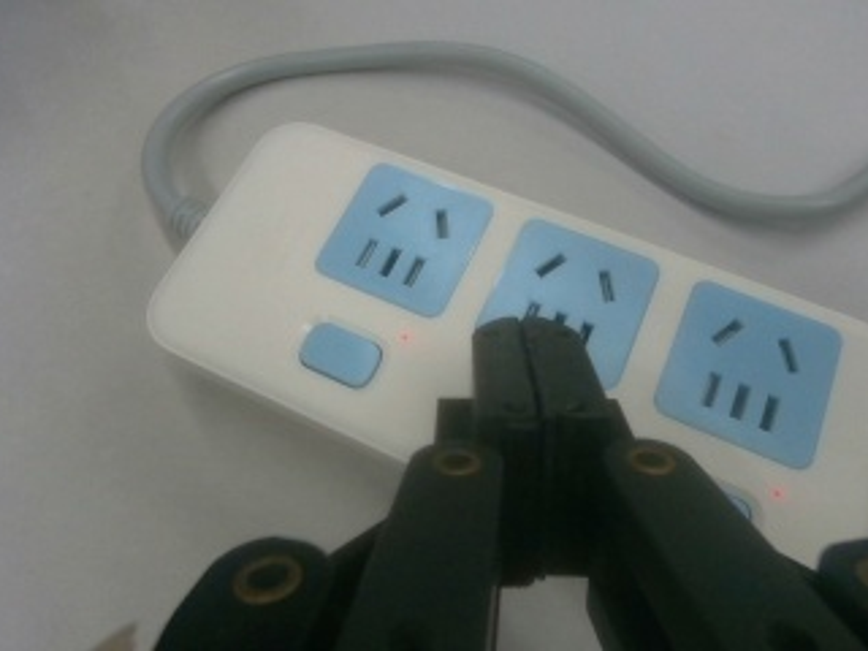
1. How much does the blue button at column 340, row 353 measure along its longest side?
approx. 17 millimeters
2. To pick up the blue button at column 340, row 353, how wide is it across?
approx. 11 millimeters
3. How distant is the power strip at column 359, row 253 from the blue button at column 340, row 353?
approx. 25 millimeters
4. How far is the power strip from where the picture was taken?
approx. 142 millimeters
